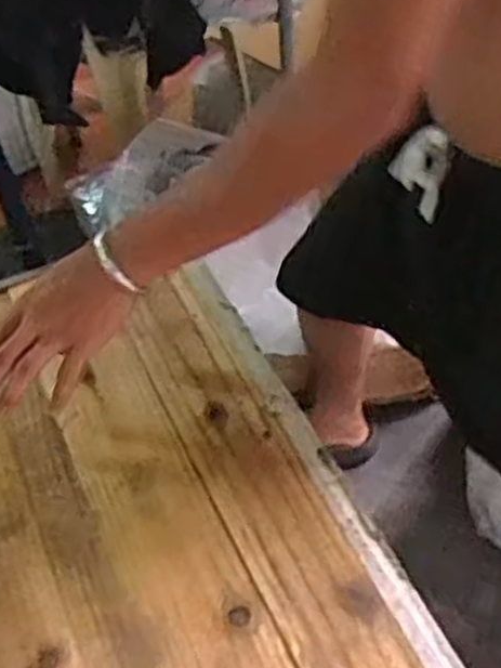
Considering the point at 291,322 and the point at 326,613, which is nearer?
the point at 326,613

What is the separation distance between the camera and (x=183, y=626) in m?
0.632

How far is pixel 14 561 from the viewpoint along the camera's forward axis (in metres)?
0.668

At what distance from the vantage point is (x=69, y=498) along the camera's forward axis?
2.305ft

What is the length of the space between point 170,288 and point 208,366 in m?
0.105

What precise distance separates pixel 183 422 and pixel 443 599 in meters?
0.773

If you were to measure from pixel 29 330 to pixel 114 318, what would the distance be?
0.071 meters

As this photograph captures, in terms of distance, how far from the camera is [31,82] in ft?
4.466

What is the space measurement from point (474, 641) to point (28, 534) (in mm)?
860

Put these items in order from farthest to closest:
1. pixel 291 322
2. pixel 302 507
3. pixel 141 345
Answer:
1. pixel 291 322
2. pixel 141 345
3. pixel 302 507

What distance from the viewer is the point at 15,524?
2.255 ft

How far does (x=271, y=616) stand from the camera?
634mm

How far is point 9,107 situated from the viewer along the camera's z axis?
1.695 meters

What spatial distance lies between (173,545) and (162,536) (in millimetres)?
12

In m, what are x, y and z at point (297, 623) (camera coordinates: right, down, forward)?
(0.035, 0.210, 0.628)

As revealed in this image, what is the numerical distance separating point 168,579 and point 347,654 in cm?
14.5

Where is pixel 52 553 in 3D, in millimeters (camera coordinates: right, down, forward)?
(-151, 168, 672)

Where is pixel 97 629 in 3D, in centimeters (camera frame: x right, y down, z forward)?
(-10.9, 21.3, 63.4)

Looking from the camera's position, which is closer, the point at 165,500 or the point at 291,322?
the point at 165,500

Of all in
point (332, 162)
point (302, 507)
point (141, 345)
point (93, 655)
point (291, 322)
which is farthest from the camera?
point (291, 322)

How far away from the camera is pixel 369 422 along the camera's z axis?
1455 millimetres

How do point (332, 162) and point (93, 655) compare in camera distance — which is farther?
point (332, 162)

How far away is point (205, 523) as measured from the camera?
68.6 cm
